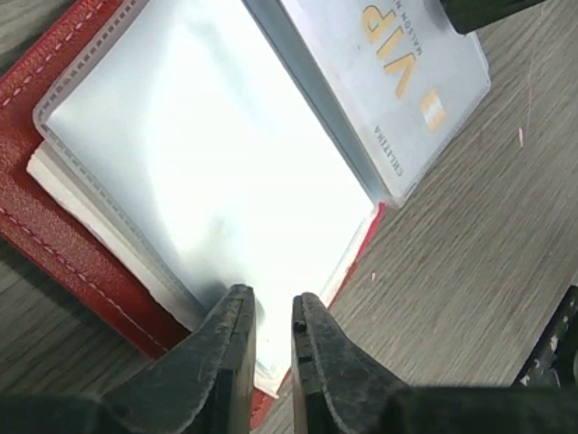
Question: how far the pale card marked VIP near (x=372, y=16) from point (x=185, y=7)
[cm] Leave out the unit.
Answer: 5.3

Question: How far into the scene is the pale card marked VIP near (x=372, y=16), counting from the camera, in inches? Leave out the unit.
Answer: 6.2

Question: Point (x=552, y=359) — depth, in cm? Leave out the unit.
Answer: 29.9

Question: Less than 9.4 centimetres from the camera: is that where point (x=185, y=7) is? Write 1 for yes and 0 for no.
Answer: 0

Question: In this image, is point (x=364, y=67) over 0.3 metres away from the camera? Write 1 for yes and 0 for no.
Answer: 0

